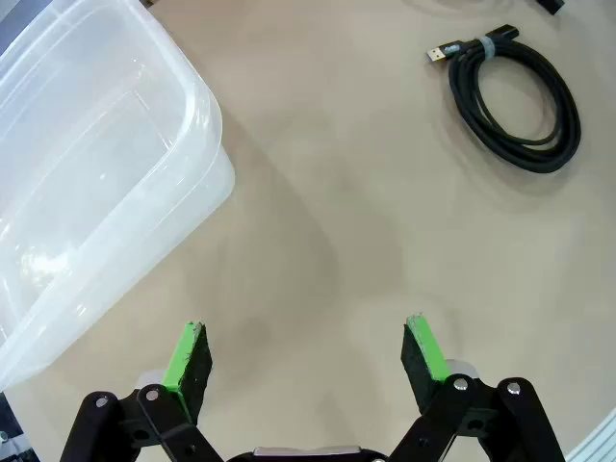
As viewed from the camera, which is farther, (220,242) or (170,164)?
(220,242)

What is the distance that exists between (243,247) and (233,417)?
0.428 ft

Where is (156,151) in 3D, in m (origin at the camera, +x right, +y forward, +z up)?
(-0.121, 0.257, 0.069)

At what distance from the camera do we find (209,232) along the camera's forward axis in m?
0.256

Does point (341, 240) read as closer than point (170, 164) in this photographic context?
No

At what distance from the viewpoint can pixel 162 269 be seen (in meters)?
0.256

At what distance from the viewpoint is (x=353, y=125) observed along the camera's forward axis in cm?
25.2

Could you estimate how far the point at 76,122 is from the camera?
0.263 m

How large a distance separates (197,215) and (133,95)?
0.466ft

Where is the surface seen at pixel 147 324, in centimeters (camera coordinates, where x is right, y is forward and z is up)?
(-12.8, 25.4, -6.9)

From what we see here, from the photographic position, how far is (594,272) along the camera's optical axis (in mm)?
218

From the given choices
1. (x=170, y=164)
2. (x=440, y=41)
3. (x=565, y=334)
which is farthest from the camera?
(x=440, y=41)

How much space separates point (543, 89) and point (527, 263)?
153 mm

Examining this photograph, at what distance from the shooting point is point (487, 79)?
24.3 centimetres

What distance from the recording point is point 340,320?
238mm

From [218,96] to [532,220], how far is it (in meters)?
0.271

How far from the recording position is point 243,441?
0.773ft

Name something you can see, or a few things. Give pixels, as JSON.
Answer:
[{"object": "clear plastic tub", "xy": [183, 125]}]
